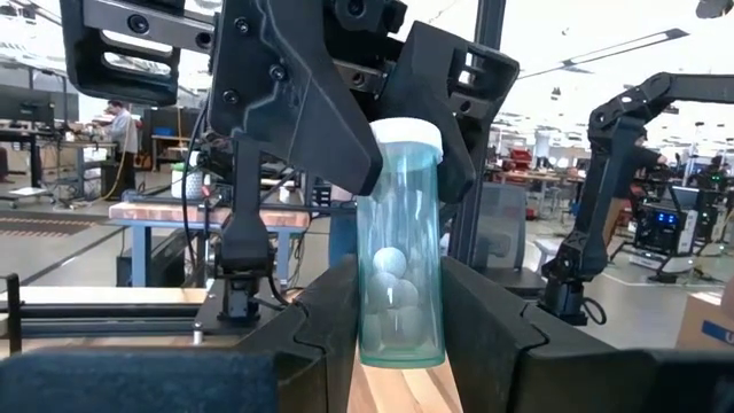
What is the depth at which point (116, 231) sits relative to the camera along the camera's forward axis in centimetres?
378.3

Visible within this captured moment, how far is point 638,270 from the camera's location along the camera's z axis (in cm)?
422.9

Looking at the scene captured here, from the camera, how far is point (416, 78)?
0.443 feet

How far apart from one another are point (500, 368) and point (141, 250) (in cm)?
169.8

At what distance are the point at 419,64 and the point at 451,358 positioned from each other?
0.328 ft

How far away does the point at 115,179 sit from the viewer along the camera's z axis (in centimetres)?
479.6

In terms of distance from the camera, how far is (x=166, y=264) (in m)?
1.880

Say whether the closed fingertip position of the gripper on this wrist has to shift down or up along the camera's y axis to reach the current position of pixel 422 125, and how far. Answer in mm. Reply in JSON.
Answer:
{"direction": "up", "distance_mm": 41}

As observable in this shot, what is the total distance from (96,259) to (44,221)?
1530 millimetres

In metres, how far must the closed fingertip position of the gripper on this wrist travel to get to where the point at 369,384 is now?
0.419

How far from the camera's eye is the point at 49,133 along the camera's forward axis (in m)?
4.554

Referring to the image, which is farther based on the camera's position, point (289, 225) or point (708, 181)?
point (708, 181)

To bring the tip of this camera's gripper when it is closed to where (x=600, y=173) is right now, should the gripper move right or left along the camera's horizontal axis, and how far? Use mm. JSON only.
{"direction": "right", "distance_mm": 385}

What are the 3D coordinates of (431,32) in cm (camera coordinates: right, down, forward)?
(2.3, -6.6, 13.8)

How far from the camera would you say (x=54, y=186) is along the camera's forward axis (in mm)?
4608

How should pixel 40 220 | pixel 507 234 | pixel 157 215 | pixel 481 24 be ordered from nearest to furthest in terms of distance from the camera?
pixel 481 24
pixel 157 215
pixel 507 234
pixel 40 220

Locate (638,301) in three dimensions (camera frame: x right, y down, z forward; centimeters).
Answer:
(234.8, 80.0, 321.0)

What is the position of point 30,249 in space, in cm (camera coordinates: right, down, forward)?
(-284.3, 33.5, 308.2)

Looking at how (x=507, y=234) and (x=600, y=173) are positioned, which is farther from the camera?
(x=507, y=234)

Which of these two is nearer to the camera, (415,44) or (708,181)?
(415,44)

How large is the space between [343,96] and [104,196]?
19.077 ft

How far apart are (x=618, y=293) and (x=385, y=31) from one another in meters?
4.042

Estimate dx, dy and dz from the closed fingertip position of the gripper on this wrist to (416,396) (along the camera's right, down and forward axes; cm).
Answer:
(4.9, 21.3, 35.0)

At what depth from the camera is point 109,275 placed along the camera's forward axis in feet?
8.893

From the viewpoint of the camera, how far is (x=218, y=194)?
1624mm

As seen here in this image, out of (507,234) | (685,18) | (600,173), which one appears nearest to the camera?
(600,173)

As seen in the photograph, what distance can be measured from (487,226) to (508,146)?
2.446m
